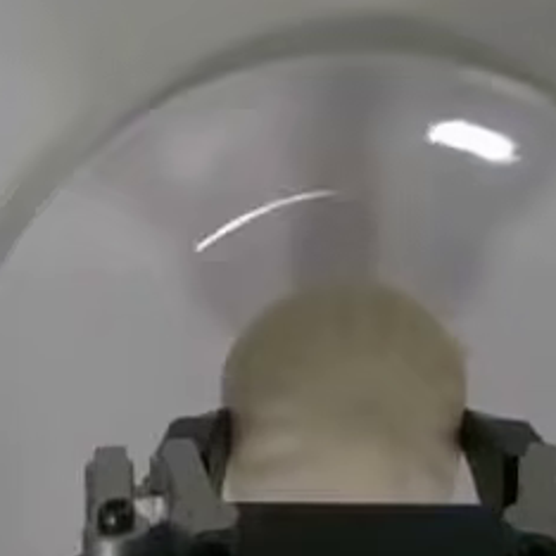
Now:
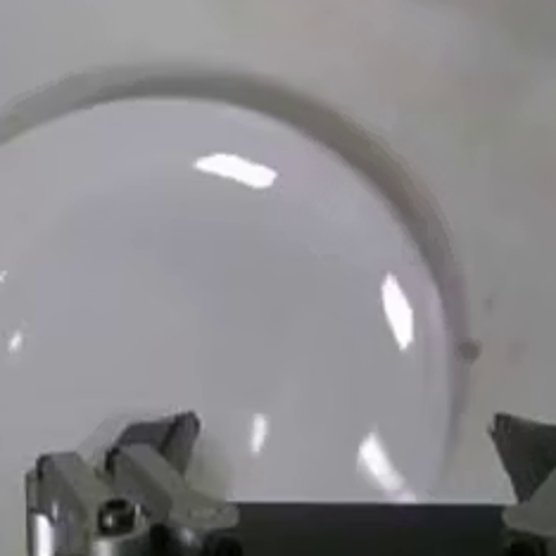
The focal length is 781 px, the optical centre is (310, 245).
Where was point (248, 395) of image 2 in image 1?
hidden
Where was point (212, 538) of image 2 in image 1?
on the gripper
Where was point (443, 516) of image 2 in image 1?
on the gripper
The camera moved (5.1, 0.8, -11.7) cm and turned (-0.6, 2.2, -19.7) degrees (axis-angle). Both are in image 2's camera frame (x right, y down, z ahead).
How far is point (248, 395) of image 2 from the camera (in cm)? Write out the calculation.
Match in image 1: hidden, so can't triangulate
Estimated depth: about 43.6 cm
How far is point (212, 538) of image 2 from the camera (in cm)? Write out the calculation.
Match in image 1: it moves with the camera, so can't triangulate
Estimated depth: about 14.6 cm
